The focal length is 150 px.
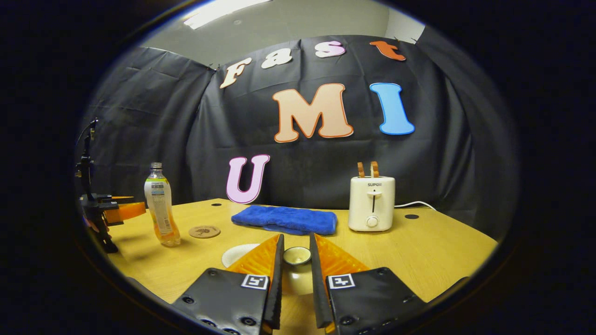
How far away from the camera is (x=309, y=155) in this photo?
72.6 centimetres

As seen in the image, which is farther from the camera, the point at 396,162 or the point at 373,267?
the point at 396,162

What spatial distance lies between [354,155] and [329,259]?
0.62m

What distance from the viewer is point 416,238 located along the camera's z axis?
0.27 m

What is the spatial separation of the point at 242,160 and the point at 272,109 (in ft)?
1.33

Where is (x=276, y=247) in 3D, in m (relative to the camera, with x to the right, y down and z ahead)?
(-0.019, 0.074, 0.111)

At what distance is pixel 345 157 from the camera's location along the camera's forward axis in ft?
2.17

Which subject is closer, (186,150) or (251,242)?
(251,242)

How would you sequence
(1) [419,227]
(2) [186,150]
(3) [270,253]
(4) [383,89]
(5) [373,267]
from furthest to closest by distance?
(2) [186,150] > (4) [383,89] > (1) [419,227] > (5) [373,267] > (3) [270,253]

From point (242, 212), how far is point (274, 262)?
478 mm

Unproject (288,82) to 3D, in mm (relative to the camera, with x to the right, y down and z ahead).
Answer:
(-56, -583, 717)

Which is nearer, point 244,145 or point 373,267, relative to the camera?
point 373,267

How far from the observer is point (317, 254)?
0.10 metres

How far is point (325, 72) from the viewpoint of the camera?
0.64 m

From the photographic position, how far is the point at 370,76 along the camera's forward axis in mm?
557

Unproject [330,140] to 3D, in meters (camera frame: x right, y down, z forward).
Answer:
(0.152, -0.166, 0.678)

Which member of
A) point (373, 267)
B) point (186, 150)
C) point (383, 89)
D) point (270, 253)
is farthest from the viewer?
point (186, 150)

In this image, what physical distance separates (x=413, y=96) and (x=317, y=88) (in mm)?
510

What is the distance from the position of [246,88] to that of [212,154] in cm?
59.3

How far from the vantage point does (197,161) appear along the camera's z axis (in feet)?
2.92

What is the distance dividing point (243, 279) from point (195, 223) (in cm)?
52.3

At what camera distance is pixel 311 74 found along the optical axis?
0.67m

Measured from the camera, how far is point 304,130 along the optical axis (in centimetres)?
70.9
